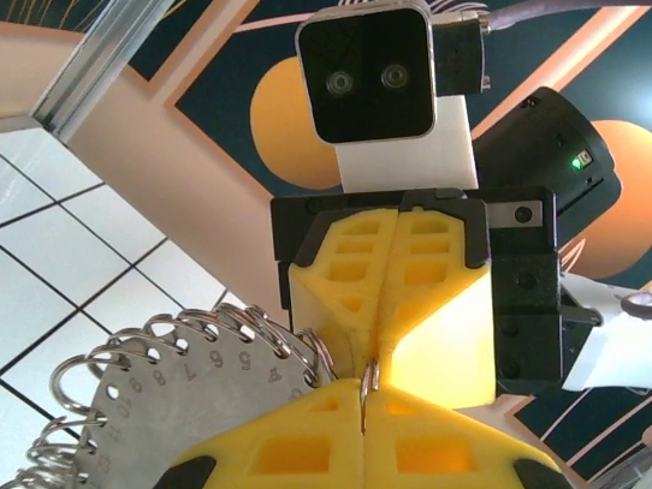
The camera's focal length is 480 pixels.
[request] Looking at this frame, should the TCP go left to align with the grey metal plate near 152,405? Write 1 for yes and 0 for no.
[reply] 1
